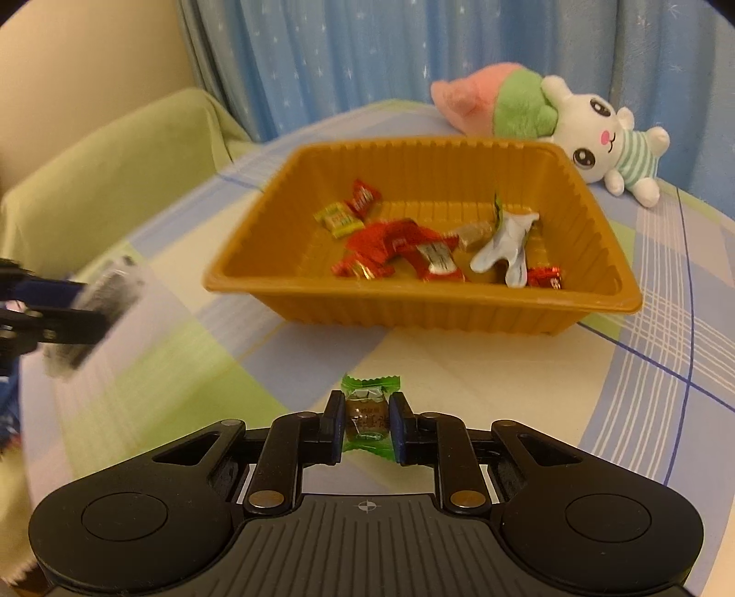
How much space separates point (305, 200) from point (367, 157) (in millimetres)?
76

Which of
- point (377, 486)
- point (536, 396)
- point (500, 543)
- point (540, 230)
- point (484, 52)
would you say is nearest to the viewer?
point (500, 543)

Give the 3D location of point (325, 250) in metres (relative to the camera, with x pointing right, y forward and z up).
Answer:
(-0.038, 0.309, 0.061)

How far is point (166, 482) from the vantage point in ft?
0.183

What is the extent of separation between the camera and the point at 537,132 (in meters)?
0.352

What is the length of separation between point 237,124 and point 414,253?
127.9cm

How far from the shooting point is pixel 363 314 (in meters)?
0.226

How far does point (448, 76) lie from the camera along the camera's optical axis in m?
0.594

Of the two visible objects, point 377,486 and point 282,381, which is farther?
point 282,381

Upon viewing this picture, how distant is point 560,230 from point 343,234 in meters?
0.196

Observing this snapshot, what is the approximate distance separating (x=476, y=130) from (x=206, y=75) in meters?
1.266

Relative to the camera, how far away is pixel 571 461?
6.6 centimetres

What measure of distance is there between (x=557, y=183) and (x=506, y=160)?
0.058 metres

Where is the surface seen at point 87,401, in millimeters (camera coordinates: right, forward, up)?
(-252, 226, -76)

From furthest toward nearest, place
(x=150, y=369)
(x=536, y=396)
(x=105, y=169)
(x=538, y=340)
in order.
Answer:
(x=105, y=169), (x=150, y=369), (x=538, y=340), (x=536, y=396)

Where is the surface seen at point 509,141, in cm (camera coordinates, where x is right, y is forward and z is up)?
(13.8, 28.1, 17.0)

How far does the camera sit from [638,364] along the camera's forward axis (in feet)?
0.621

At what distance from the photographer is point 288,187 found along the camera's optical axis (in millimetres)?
295

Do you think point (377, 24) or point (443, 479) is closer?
point (443, 479)

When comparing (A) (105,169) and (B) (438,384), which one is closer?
(B) (438,384)

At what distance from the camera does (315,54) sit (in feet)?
2.411

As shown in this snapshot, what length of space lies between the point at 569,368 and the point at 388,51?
31.28 inches

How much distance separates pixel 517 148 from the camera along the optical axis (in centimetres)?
27.8
